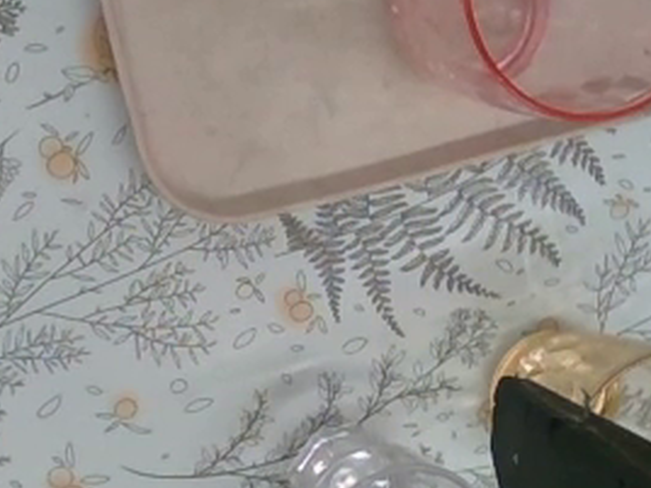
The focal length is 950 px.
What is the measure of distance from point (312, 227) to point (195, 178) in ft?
0.166

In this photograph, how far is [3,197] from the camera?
34.1 centimetres

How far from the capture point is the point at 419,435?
0.402 meters

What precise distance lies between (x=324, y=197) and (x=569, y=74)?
0.108 m

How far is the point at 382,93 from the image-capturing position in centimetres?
37.5

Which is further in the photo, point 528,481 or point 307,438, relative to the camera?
point 307,438

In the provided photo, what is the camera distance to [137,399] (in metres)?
0.366

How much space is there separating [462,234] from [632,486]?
0.293 m

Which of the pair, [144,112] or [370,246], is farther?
[370,246]

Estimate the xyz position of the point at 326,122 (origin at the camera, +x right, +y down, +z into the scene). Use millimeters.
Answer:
(0, -46, 370)

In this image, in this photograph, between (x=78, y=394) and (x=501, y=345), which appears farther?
(x=501, y=345)

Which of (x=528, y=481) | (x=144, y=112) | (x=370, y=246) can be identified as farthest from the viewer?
(x=370, y=246)

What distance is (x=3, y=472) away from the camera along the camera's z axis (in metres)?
0.354

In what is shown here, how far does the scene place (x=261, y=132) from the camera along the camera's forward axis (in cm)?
36.3

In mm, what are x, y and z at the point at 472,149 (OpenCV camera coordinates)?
(57, -37, 389)

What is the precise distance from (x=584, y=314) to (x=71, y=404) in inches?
8.49

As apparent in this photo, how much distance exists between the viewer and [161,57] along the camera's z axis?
34.9 cm

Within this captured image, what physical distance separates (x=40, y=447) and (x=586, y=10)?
271mm

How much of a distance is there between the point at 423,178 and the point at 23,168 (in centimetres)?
15.7

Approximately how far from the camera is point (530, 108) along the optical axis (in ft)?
0.973

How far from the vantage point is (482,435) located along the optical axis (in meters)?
0.410

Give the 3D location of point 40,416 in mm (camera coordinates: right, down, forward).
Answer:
(-110, 67, 355)

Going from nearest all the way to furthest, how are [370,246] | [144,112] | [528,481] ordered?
[528,481]
[144,112]
[370,246]
